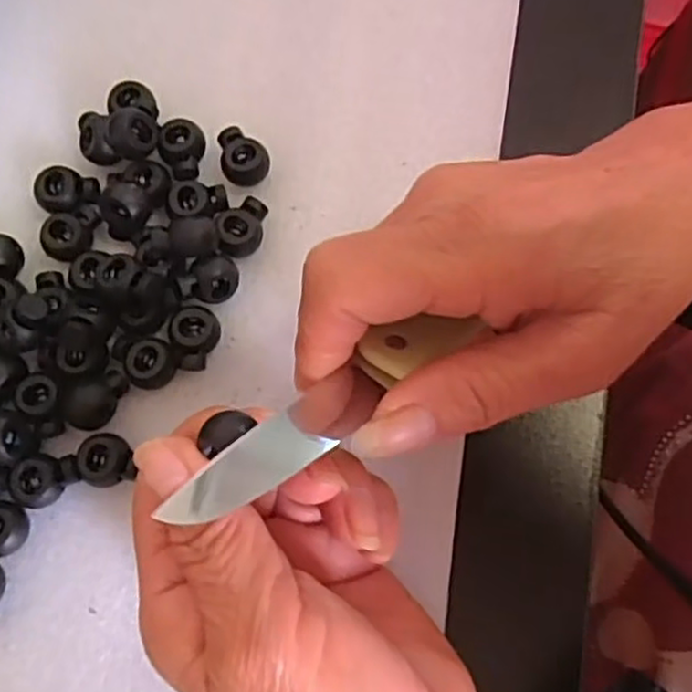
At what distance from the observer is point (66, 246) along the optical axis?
0.280 metres

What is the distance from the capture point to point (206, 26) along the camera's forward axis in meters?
0.322

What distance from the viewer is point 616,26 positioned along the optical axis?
44.3 centimetres

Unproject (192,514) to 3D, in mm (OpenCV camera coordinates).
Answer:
(-37, 40, 173)

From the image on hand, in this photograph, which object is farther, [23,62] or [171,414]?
[23,62]

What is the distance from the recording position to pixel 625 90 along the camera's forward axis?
451mm

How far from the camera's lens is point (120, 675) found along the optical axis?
0.832ft

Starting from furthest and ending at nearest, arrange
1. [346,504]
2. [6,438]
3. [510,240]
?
[6,438] → [346,504] → [510,240]

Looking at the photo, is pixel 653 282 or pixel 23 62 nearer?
pixel 653 282

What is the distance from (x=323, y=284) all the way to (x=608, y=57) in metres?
0.351

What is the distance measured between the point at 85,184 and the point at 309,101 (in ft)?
0.327

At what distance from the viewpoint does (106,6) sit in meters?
0.327

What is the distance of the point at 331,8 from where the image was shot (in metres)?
0.327

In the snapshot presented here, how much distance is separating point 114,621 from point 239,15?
0.257m

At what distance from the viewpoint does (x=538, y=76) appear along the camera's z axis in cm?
45.8

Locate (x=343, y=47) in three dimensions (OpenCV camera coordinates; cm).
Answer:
(-0.1, -13.2, 32.1)

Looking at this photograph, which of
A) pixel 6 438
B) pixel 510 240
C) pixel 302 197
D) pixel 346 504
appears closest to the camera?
pixel 510 240

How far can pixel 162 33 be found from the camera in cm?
32.0

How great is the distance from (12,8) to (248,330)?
187 mm

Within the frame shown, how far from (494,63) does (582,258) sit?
16.5 centimetres

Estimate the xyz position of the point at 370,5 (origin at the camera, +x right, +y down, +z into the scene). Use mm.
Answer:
(11, -154, 327)

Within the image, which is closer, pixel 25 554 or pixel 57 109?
pixel 25 554

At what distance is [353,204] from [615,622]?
26.5 centimetres
